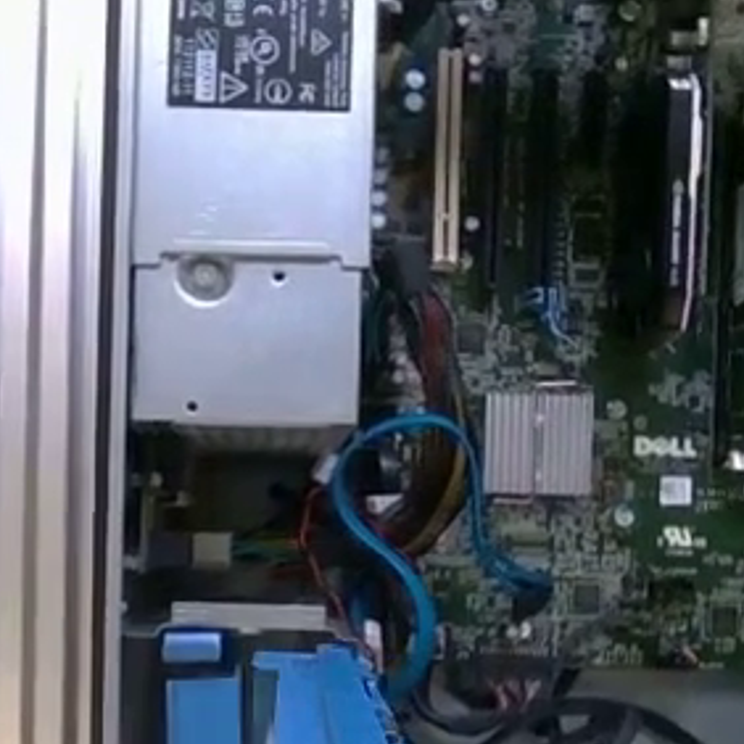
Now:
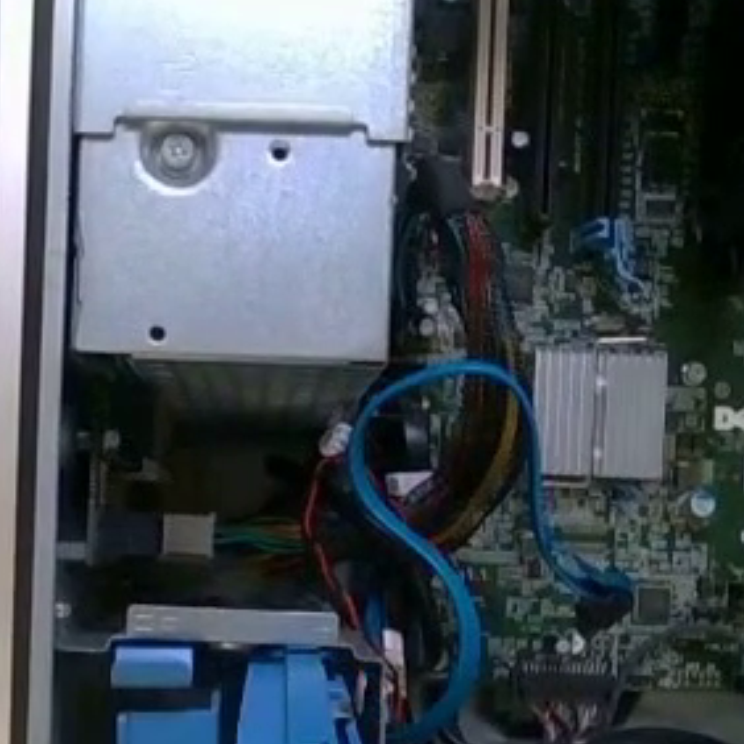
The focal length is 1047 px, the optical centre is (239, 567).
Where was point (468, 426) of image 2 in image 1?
[427, 461]
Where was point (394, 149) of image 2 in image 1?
[360, 272]
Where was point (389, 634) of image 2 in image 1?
[369, 623]
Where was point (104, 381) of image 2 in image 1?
[151, 436]
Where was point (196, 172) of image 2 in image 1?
[219, 291]
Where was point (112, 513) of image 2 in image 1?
[156, 533]
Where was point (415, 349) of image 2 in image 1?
[390, 393]
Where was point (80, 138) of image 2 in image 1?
[136, 267]
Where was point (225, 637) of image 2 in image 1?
[244, 624]
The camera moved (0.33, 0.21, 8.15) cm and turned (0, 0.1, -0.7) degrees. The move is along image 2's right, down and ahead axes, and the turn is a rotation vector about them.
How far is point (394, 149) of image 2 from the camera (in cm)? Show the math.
In image 1: (360, 272)
Lens distortion: small
With the camera's turn undone = (360, 272) rotated by (0, -0.1, 0.7) degrees = (362, 274)
Shift in y = 274 - 149 = 125 px
Pixels from centre = 274 - 567 = -293 px
Depth = (focal length * move down - pixels from centre * move ahead) / shift = (1047 * 0.21 - (-293) * 8.15) / 125 = (219.87 - (-2387.95)) / 125 = 2607.82 / 125 = 20.9 cm
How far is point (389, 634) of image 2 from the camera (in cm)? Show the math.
In image 1: (369, 623)
Lens distortion: small
With the camera's turn undone = (369, 623) rotated by (0, -0.1, 0.7) degrees = (366, 625)
Shift in x = 366 - 389 = -23 px
Pixels from centre = 366 - 239 = 127 px
Depth = (focal length * move right - pixels from centre * move ahead) / shift = (1047 * 0.33 - 127 * 8.15) / (-23) = (345.51 - 1035.05) / (-23) = -689.54 / (-23) = 30.0 cm
